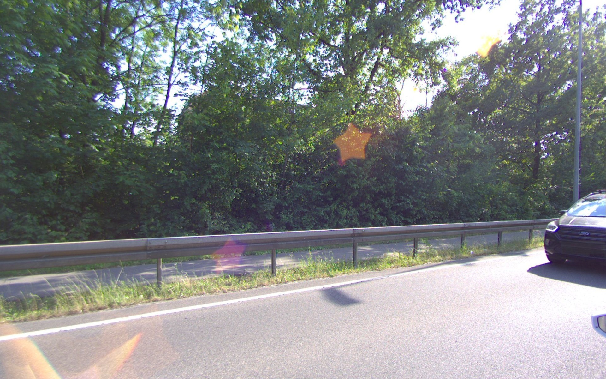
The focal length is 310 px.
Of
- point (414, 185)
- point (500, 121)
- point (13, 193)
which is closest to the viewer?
point (13, 193)

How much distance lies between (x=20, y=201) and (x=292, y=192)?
6.66m

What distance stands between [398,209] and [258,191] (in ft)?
18.5

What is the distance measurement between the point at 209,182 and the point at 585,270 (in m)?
8.85

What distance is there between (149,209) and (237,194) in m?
2.34

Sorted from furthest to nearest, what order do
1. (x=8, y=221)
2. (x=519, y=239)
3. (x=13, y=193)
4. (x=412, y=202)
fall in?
(x=412, y=202)
(x=519, y=239)
(x=13, y=193)
(x=8, y=221)

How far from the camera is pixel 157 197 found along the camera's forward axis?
8274mm

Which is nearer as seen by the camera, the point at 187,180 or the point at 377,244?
the point at 187,180

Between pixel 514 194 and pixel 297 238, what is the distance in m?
17.9

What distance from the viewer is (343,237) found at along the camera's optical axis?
6.57m

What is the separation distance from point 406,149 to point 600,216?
21.7ft

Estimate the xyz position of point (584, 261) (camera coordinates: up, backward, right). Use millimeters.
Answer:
(-1562, -7230, 6490)

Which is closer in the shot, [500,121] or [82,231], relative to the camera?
[82,231]

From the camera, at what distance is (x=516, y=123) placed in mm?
19926

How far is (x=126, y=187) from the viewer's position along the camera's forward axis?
30.6 ft

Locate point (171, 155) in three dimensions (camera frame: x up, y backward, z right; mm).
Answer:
(1111, -9857, -4243)

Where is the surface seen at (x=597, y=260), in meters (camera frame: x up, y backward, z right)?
(-1.55, -7.37, 6.95)

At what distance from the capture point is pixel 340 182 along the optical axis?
438 inches

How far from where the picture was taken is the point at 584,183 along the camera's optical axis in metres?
22.3

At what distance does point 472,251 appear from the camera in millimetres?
8279

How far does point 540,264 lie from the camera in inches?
274

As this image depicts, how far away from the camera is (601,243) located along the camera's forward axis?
7.79m
